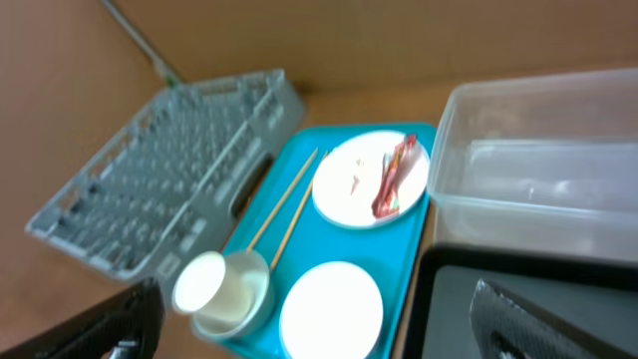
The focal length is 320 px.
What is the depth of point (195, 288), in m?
0.41
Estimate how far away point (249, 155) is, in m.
0.62
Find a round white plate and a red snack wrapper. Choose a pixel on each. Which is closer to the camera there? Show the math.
Round white plate: at (331, 320), depth ≈ 38.4 cm
Red snack wrapper: at (386, 200), depth ≈ 47.0 cm
Depths: 38.4 < 47.0
Closer to the camera: round white plate
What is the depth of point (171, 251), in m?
0.49
